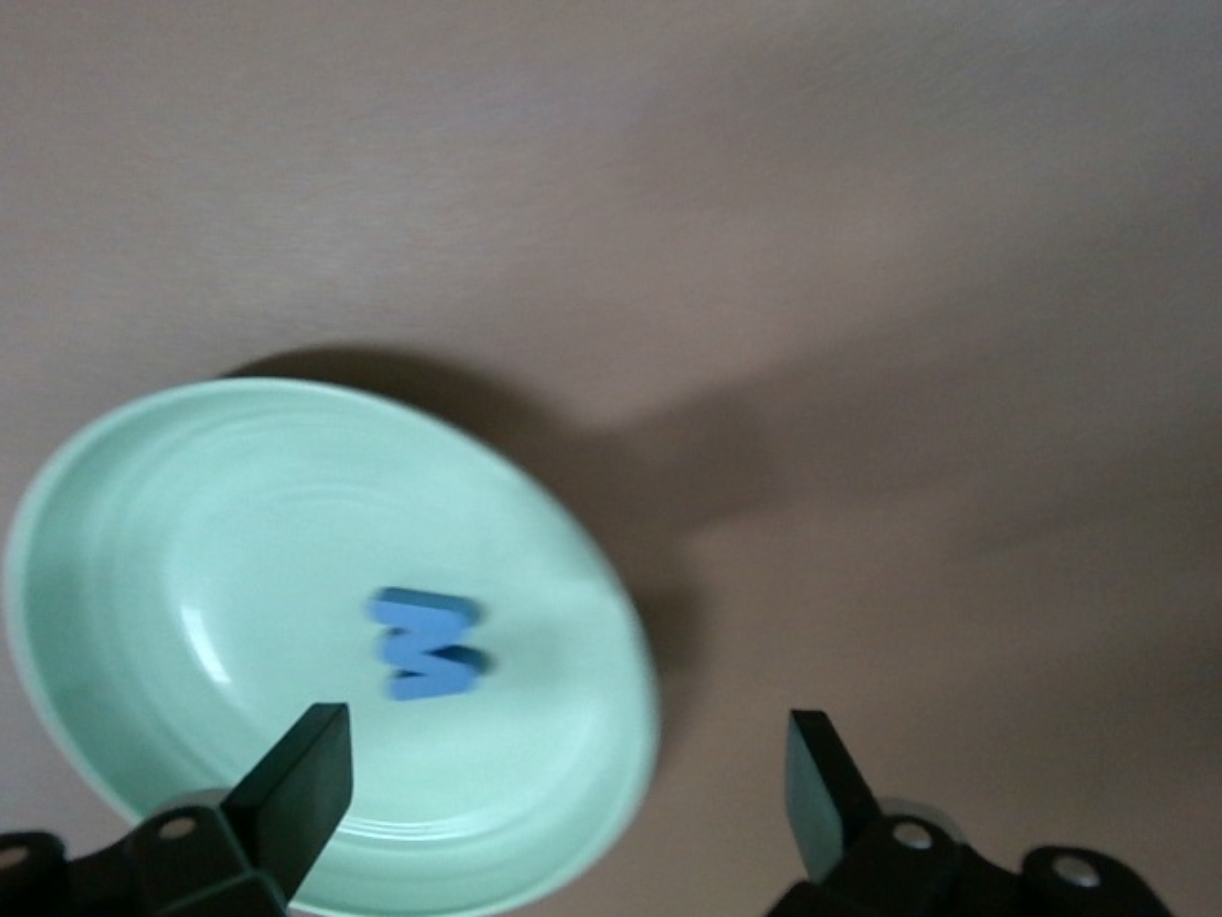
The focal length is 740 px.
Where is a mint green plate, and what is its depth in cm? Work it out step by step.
Position in the image: (230, 497)
Endpoints: (29, 490), (638, 801)
Size in pixels = sqrt((638 - 29)^2 + (801 - 490)^2) = 684 px
Real size ≈ 19.6 cm
Distance from the camera = focal length * real size / size in pixels = 740 * 19.6 / 684 = 21.2 cm
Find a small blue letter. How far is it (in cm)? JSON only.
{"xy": [430, 642], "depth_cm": 22.9}
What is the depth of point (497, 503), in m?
0.213
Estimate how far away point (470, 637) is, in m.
0.237
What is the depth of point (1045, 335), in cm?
19.2
